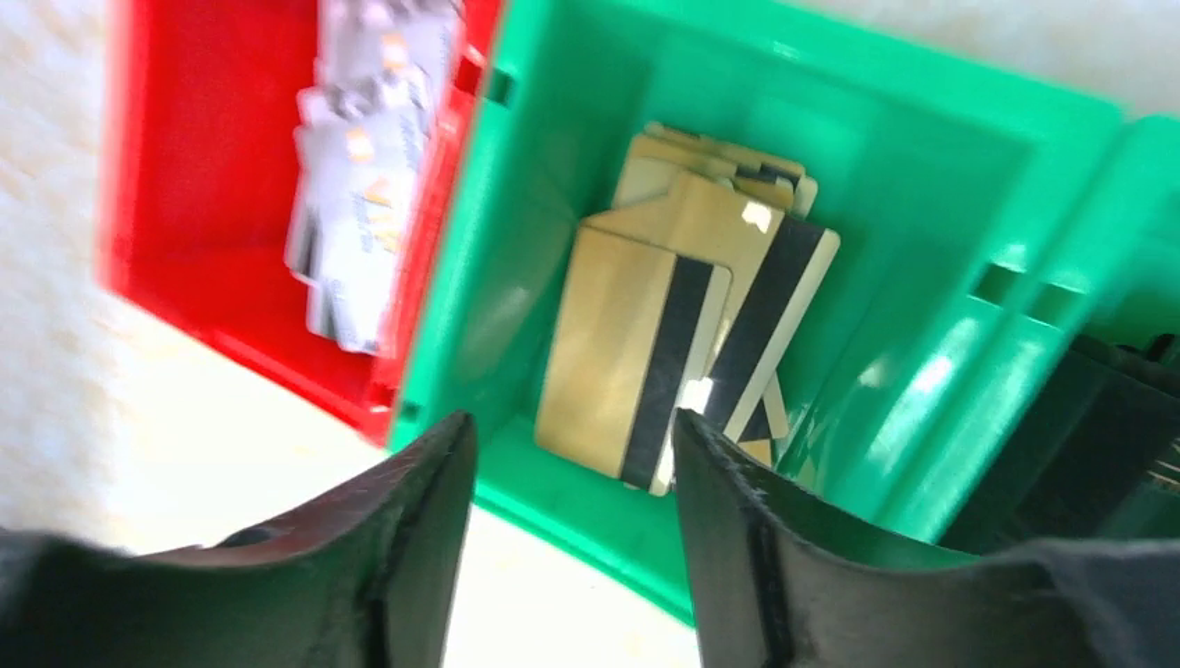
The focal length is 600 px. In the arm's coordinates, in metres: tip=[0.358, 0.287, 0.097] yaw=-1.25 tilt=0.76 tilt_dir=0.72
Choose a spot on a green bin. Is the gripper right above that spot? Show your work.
Green bin: pixel (969, 163)
Spot straight below the gripper: (638, 367)
Offset right in the picture ≈ 0.082 m
Offset up in the picture ≈ 0.061 m
Picture right, in the arm's axes = (cos(yaw), sin(yaw)) = (cos(-1.25), sin(-1.25)) = (0.315, -0.949)
Picture up, in the arm's axes = (-sin(yaw), cos(yaw)) = (0.949, 0.315)
Move = offset right · picture right + offset up · picture up = 0.082 · (0.315, -0.949) + 0.061 · (0.949, 0.315) = (0.084, -0.059) m
Target = tip + move = (0.358, 0.287) + (0.084, -0.059) = (0.442, 0.228) m
Distance to move = √(0.084² + (-0.059)²) = 0.103 m
Lined up (within 0.02 m)? 0.103 ≥ 0.02, so no
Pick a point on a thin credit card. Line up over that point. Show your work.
Thin credit card: pixel (644, 292)
Spot straight below the gripper: (638, 367)
Offset right in the picture ≈ 0.002 m
Offset up in the picture ≈ 0.026 m
Picture right, in the arm's axes = (cos(yaw), sin(yaw)) = (cos(-1.25), sin(-1.25)) = (0.315, -0.949)
Picture up, in the arm's axes = (-sin(yaw), cos(yaw)) = (0.949, 0.315)
Move = offset right · picture right + offset up · picture up = 0.002 · (0.315, -0.949) + 0.026 · (0.949, 0.315) = (0.025, 0.006) m
Target = tip + move = (0.358, 0.287) + (0.025, 0.006) = (0.383, 0.293) m
Distance to move = √(0.025² + 0.006²) = 0.026 m
Lined up already (within 0.02 m)? 0.026 ≥ 0.02, so no
